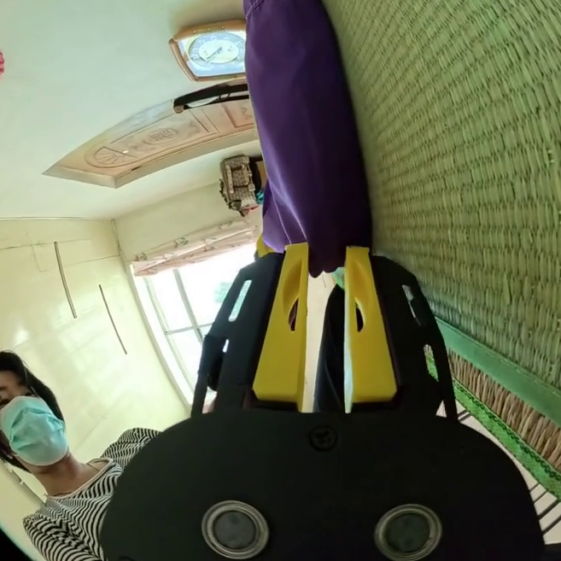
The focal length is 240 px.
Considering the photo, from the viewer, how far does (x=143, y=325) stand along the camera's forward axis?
12.438 ft

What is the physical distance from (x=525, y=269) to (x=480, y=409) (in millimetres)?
102

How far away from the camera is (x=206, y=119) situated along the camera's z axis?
163.2 centimetres

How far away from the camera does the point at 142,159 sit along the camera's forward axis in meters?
1.980

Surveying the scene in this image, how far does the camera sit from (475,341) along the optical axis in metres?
0.098

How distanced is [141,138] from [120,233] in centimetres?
229.6

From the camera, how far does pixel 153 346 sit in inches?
154.00

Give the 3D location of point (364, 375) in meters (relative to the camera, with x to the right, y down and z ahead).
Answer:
(0.023, 0.028, 0.065)

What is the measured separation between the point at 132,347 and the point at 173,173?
266.7 centimetres

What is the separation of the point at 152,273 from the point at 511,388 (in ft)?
12.986

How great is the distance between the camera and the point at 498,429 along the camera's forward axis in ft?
0.277

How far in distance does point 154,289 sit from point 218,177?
83.93 inches

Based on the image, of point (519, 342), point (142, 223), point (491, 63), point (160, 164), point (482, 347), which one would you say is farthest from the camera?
point (142, 223)

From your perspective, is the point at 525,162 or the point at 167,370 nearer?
the point at 525,162

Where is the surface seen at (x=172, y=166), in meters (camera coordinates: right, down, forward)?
(-1.173, -1.136, 2.232)

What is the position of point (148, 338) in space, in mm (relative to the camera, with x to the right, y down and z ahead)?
(-2306, 1025, 3840)

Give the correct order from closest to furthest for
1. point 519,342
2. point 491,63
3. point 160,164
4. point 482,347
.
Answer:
point 491,63
point 519,342
point 482,347
point 160,164

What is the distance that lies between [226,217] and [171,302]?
1735 millimetres

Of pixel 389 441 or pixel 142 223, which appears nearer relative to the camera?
pixel 389 441

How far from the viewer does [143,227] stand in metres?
3.358

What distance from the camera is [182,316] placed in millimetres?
3950

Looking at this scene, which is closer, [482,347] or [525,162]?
[525,162]

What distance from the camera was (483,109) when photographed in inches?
2.10
